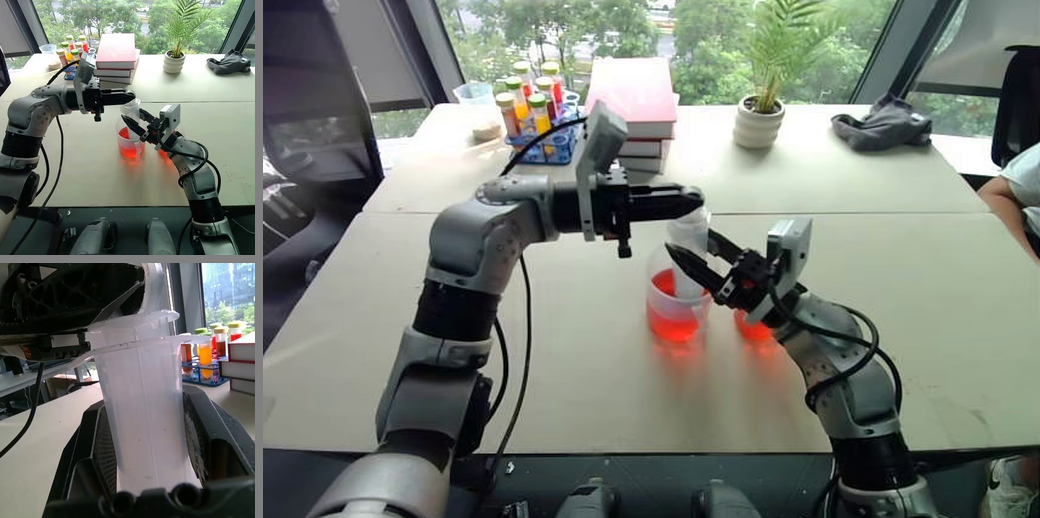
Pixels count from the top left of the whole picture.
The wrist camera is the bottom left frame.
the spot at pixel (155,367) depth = 0.08 metres.
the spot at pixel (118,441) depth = 0.08 metres.
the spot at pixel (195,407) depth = 0.07 metres.
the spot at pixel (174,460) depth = 0.09 metres.
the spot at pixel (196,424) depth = 0.07 metres.
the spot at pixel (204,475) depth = 0.07 metres.
